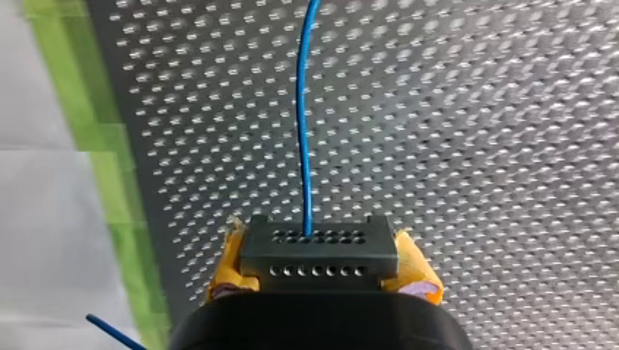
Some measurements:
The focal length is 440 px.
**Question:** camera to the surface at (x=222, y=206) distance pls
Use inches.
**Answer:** 17.2 inches

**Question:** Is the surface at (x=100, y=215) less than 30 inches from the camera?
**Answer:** Yes

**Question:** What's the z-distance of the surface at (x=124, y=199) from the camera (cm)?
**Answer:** 43.9 centimetres

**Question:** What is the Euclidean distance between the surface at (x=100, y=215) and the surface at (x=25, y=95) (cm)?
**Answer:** 13.1 centimetres

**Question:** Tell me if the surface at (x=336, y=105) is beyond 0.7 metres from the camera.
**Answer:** No

